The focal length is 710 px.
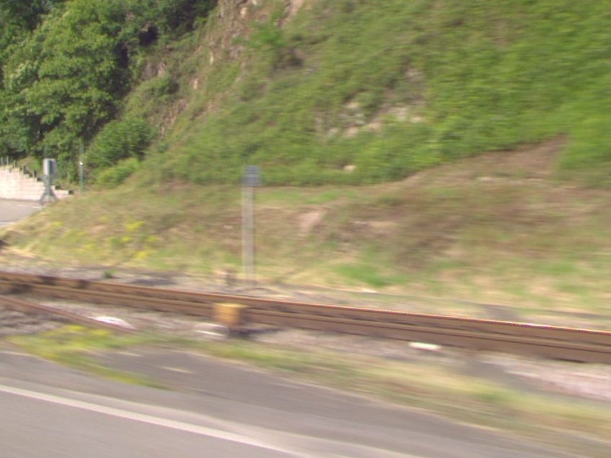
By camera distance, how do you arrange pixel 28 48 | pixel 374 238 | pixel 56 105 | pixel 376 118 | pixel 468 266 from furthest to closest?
1. pixel 28 48
2. pixel 56 105
3. pixel 376 118
4. pixel 374 238
5. pixel 468 266

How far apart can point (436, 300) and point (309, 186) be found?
27.1ft

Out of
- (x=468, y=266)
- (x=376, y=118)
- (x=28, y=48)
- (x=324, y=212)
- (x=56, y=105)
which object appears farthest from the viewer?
(x=28, y=48)

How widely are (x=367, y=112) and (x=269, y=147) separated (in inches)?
133

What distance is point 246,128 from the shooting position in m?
23.8

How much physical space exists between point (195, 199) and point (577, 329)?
12540 millimetres

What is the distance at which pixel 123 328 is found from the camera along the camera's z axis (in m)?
8.74

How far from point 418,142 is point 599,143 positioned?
526cm

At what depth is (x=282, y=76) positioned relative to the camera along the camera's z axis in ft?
82.3

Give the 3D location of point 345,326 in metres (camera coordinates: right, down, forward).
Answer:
(0.47, 1.16, 8.96)

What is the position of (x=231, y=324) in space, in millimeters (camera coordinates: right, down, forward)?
(-889, 1087, 8402)

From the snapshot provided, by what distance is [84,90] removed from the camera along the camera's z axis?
6264 cm

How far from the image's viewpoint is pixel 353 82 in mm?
21296

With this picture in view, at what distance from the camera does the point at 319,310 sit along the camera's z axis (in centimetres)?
1093

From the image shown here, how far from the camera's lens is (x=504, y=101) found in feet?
58.4

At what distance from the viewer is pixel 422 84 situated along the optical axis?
65.2ft

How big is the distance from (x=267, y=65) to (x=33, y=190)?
39.8 meters

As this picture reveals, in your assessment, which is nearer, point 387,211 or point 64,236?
point 387,211

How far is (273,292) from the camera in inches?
539

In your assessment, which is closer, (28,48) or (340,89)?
(340,89)

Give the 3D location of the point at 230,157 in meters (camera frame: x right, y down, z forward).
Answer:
(-2.45, -2.22, 22.65)

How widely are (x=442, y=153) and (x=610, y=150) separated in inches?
163

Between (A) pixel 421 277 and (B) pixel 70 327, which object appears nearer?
(B) pixel 70 327
